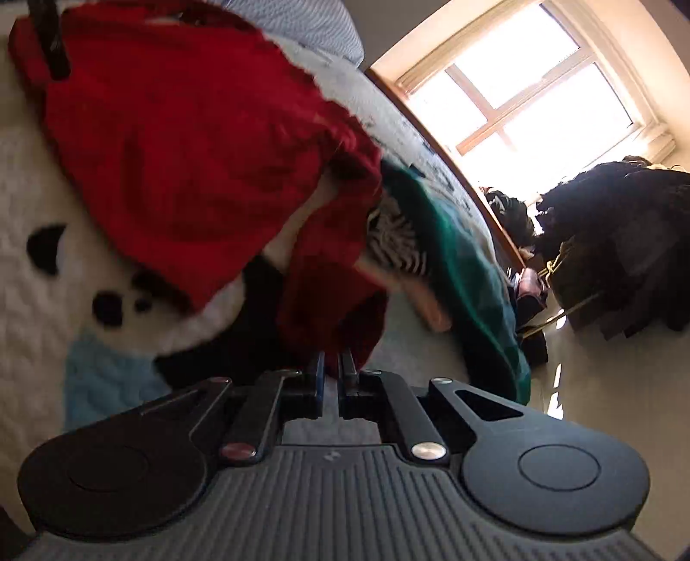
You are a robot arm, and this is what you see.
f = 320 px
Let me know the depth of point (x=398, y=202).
~39.9 centimetres

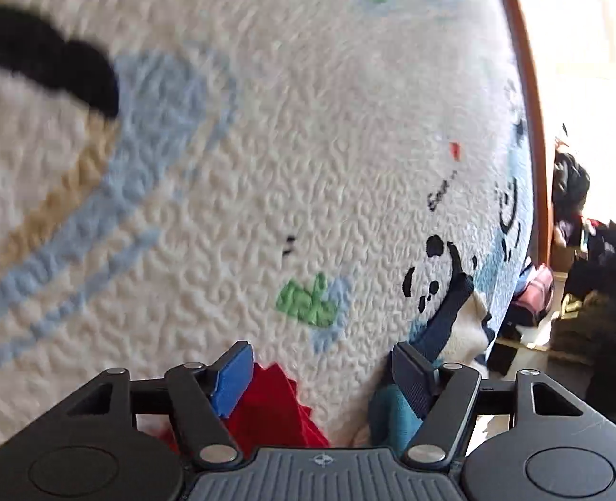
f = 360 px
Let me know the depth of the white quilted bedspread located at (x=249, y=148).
~23.6 centimetres

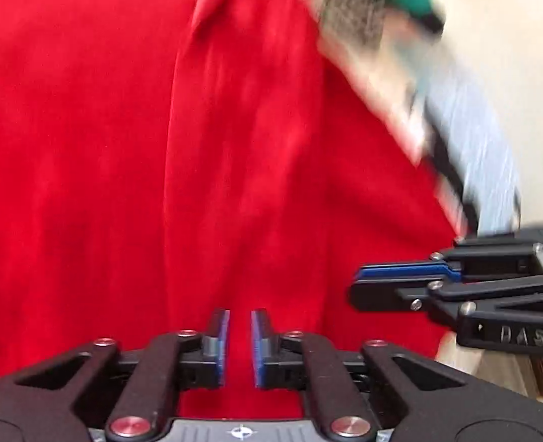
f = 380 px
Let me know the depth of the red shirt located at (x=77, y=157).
~19.4 centimetres

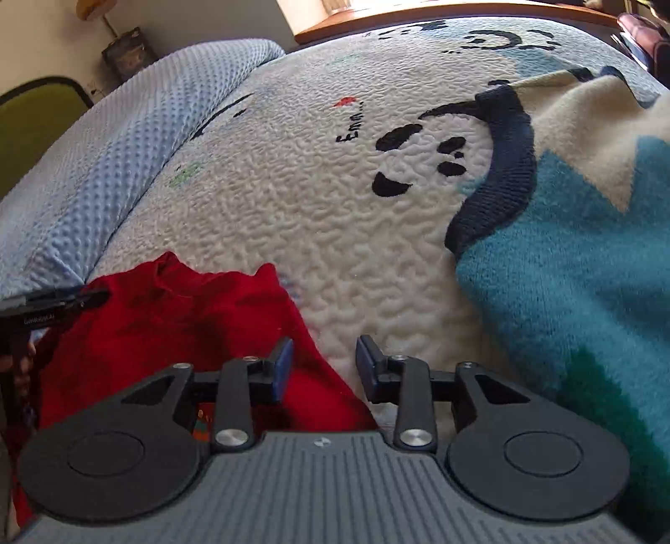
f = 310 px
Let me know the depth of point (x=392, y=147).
~25.2 centimetres

